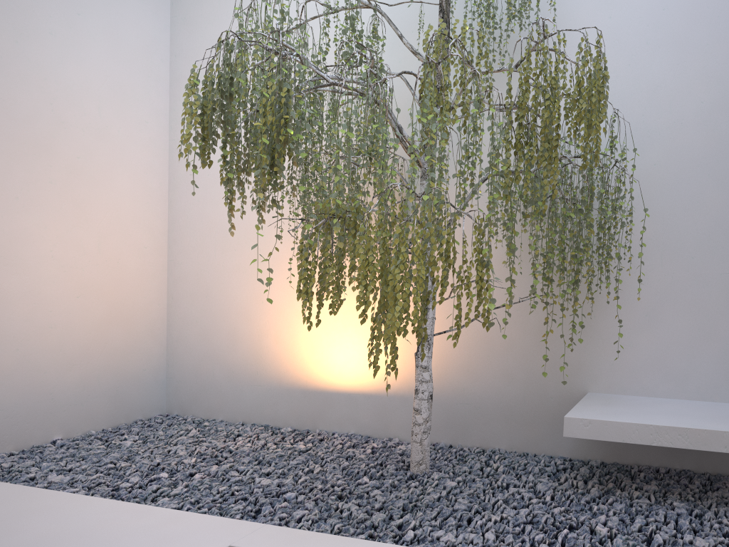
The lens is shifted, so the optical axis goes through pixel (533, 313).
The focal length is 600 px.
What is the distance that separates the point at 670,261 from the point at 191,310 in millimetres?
3445

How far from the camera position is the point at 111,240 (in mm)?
4009

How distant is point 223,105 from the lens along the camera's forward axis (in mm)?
2344

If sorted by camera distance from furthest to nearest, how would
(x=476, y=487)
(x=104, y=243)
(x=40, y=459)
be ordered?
(x=104, y=243) > (x=40, y=459) > (x=476, y=487)

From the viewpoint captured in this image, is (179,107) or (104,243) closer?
(104,243)

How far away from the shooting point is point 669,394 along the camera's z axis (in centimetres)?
351

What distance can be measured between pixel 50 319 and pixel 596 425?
3394 mm

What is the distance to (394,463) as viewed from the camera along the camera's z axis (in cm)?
348

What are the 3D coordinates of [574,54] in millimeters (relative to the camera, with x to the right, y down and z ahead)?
(216, -1548, 3573)

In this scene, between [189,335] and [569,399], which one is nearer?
[569,399]

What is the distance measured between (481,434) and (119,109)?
10.8ft

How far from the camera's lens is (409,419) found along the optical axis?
3.97 metres

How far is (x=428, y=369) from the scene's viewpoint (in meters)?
3.32

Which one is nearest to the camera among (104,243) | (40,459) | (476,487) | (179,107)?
(476,487)

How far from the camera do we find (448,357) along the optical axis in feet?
12.7

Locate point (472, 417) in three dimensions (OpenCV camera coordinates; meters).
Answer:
(-0.38, 0.66, 3.85)

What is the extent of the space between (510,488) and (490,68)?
203cm

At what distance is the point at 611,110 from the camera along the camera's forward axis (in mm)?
3529

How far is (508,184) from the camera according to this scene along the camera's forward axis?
2.58m

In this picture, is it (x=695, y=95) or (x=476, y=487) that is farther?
(x=695, y=95)

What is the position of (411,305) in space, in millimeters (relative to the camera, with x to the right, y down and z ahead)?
(-796, -58, 3928)

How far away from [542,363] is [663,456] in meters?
0.92

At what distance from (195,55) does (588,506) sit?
13.6 feet
